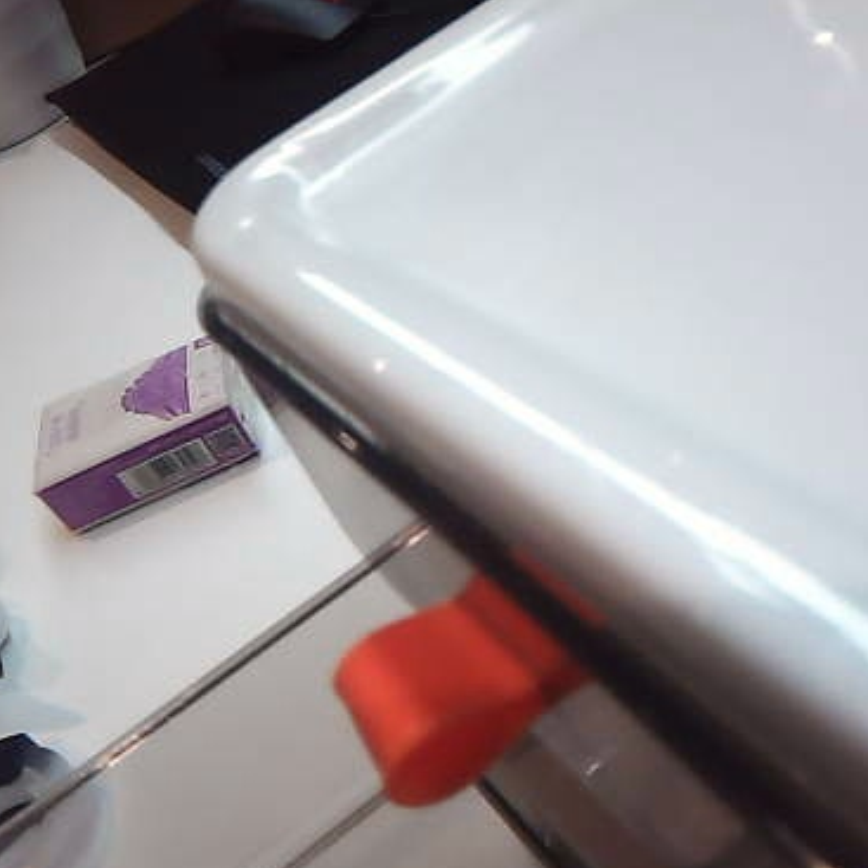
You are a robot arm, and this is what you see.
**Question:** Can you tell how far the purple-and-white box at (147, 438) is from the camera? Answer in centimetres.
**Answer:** Its depth is about 36.7 cm.

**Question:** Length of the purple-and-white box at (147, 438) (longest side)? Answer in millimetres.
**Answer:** 75 mm or so.

